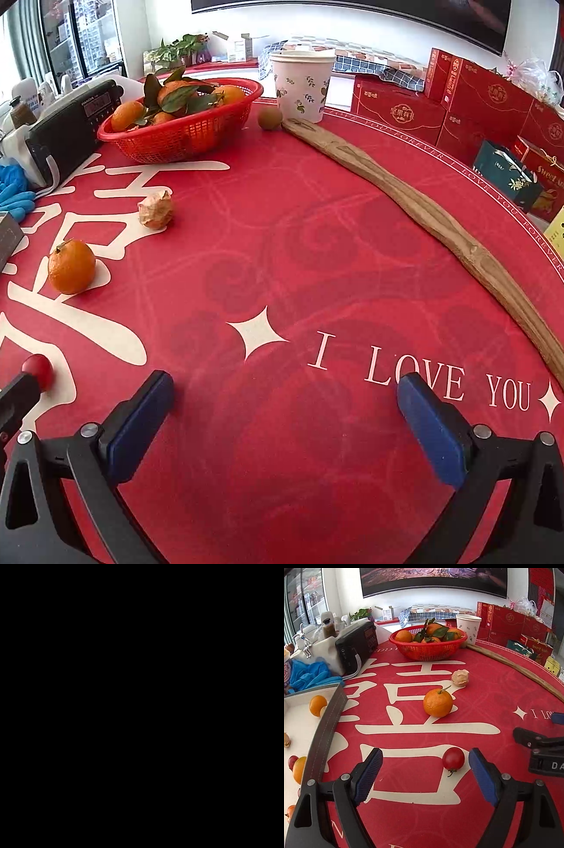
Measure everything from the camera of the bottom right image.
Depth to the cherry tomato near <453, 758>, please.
around 11.0 centimeters
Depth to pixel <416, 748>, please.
around 13.8 centimeters
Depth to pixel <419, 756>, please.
around 13.2 centimeters
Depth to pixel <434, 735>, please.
around 14.7 centimeters
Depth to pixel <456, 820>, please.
around 8.4 centimeters
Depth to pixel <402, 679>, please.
around 22.3 centimeters
